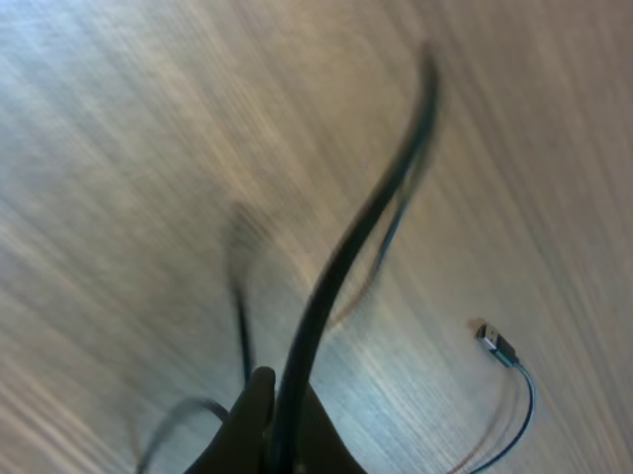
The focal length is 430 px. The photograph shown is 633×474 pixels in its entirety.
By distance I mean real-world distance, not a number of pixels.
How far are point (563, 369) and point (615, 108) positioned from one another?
0.190 meters

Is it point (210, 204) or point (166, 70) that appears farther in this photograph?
point (210, 204)

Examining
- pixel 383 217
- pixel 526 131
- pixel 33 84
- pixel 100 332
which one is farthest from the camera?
pixel 526 131

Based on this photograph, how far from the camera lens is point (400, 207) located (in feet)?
0.787

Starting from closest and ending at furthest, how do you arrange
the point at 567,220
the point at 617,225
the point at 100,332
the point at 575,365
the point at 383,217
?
the point at 100,332 → the point at 383,217 → the point at 567,220 → the point at 617,225 → the point at 575,365

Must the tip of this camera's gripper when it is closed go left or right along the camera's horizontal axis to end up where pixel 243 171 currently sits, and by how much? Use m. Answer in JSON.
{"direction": "left", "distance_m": 0.026}

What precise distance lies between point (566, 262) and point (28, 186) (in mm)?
325

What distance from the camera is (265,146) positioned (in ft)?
0.657

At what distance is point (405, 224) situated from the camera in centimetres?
24.4

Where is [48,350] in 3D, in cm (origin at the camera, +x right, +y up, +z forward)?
(-12.1, -5.2, 18.3)

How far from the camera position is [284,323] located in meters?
0.228

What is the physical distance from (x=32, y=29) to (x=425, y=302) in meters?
0.237

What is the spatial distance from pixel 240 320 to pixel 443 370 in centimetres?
14.7

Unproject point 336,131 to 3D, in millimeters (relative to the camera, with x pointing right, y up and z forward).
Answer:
(10, 52, 213)

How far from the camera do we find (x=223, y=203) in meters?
0.199

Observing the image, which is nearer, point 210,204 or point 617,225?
point 210,204

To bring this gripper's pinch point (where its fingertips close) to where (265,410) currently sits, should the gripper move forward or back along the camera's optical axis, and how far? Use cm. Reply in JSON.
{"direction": "back", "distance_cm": 2.2}

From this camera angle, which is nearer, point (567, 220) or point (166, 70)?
point (166, 70)

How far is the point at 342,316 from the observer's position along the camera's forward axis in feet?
0.796

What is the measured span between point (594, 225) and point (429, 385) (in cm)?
16.0

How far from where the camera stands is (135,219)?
0.184 meters

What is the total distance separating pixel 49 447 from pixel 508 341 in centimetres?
28.4

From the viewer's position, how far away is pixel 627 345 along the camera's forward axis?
0.364 metres

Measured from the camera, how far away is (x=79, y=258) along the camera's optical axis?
0.587 ft

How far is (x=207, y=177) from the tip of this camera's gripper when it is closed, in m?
0.123

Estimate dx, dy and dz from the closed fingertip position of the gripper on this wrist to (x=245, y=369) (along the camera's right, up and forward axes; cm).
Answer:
(-3.0, -3.7, 13.1)

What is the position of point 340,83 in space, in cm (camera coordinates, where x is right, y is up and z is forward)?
(1.1, 7.4, 20.8)
